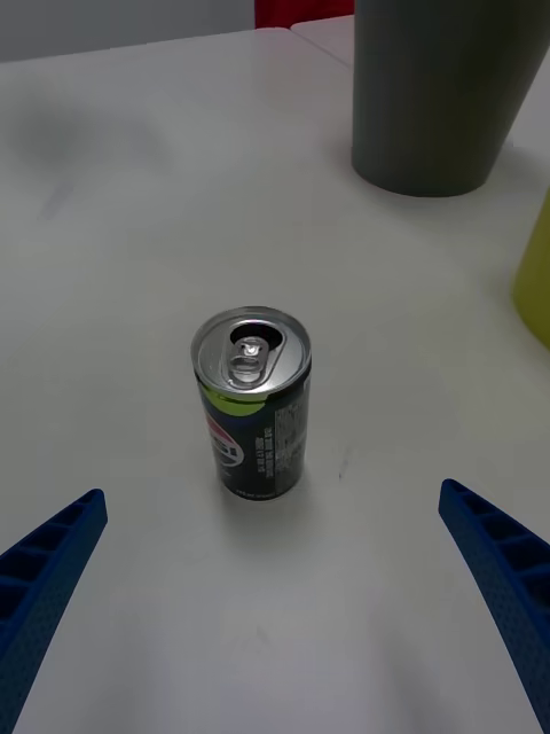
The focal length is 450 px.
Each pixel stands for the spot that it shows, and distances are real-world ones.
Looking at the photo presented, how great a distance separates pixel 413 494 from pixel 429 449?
3.4cm

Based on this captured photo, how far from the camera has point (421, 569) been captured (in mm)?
227

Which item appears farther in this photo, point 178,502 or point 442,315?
point 442,315

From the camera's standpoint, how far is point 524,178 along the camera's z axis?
1.604ft

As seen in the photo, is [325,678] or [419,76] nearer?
[325,678]

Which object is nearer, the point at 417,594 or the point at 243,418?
the point at 243,418

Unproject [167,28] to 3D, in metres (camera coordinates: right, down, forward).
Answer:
(-0.270, -0.904, 1.174)

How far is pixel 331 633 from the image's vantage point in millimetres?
207

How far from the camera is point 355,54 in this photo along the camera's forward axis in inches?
17.13

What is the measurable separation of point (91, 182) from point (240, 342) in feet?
1.288

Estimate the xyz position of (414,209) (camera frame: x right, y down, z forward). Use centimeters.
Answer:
(14.5, -16.2, 45.1)

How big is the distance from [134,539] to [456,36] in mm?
434

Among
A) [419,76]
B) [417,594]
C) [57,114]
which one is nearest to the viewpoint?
[417,594]

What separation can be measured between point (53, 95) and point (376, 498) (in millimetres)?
717

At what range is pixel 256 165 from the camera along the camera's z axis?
1.684ft

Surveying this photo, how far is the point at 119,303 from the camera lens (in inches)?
14.10

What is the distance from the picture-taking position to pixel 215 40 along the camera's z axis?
2.728ft

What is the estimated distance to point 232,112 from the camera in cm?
61.1

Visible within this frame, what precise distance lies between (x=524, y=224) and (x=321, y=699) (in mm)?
432

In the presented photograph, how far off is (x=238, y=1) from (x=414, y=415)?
135.7 centimetres

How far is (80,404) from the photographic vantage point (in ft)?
0.962

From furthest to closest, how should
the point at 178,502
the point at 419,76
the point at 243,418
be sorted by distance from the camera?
1. the point at 419,76
2. the point at 178,502
3. the point at 243,418

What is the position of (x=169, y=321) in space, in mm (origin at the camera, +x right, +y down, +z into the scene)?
(-77, -37, 344)
